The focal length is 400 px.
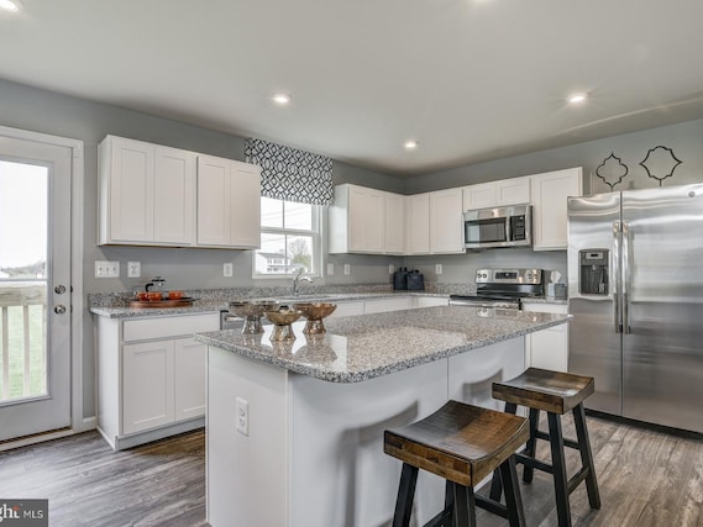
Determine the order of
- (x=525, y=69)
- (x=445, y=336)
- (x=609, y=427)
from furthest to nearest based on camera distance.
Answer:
(x=609, y=427), (x=525, y=69), (x=445, y=336)

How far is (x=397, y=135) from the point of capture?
12.3 ft

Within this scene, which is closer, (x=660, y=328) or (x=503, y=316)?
(x=503, y=316)

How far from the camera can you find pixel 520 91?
2.81 m

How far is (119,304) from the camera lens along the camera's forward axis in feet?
10.1

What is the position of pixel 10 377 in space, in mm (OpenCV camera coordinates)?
(-2232, 744, 2689)

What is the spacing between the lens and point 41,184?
9.28 ft

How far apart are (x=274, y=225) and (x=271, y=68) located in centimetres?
191

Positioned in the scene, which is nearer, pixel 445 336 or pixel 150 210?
pixel 445 336

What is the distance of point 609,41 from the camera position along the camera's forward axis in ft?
7.13

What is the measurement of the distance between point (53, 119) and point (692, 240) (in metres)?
4.50

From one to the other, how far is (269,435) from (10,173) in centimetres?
267

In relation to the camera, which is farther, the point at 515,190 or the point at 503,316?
the point at 515,190

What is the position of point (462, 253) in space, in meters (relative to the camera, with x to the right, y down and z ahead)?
(1.33, -0.12, 4.81)

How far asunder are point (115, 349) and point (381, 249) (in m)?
2.94

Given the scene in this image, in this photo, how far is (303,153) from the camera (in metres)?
4.27

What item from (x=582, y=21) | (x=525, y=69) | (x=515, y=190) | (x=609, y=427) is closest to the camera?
(x=582, y=21)

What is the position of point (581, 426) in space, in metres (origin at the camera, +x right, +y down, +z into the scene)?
(1.11, 0.79, 1.93)

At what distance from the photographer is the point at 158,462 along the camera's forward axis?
2452mm

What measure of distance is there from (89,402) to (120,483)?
3.35 ft

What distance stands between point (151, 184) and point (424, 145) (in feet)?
8.23

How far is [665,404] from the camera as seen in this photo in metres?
2.84

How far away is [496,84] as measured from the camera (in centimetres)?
271
